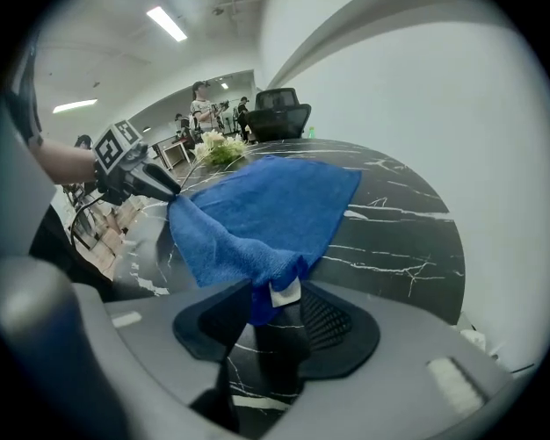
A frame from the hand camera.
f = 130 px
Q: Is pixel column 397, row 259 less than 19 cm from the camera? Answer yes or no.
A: yes
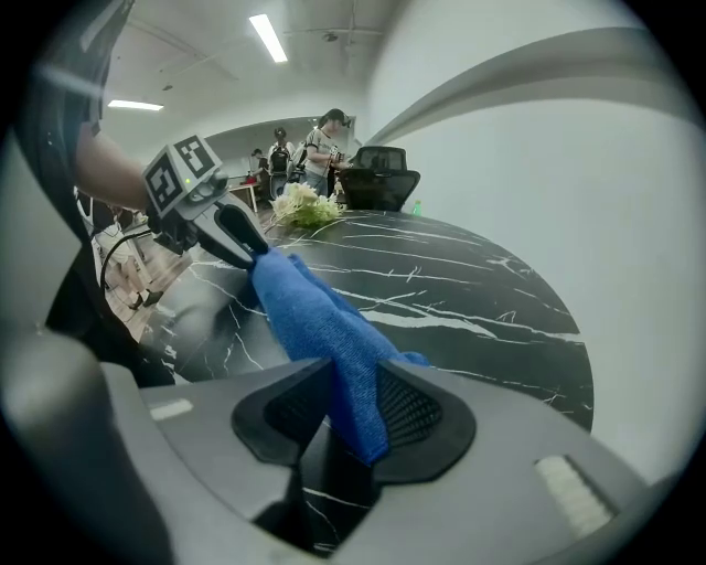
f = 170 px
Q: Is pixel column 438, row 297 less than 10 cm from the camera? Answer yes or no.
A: no
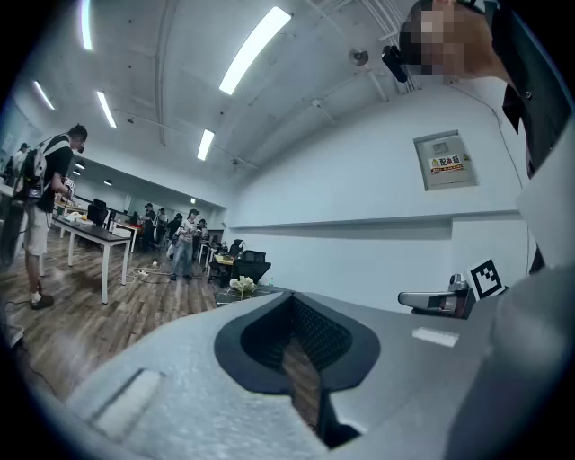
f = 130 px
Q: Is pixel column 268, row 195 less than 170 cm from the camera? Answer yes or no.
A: no
